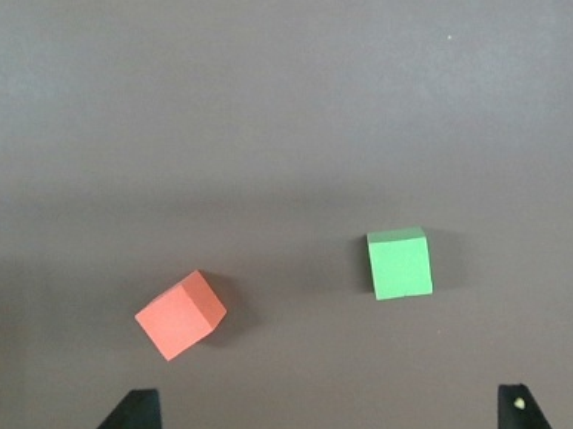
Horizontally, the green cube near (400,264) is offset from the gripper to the right.
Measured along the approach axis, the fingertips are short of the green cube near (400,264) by 409 mm.
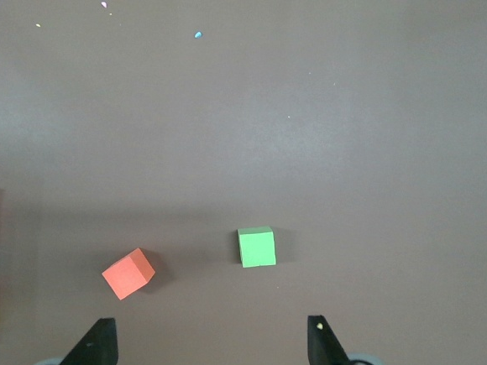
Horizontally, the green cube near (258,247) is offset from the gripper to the right.
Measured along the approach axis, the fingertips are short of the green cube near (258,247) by 396 mm.
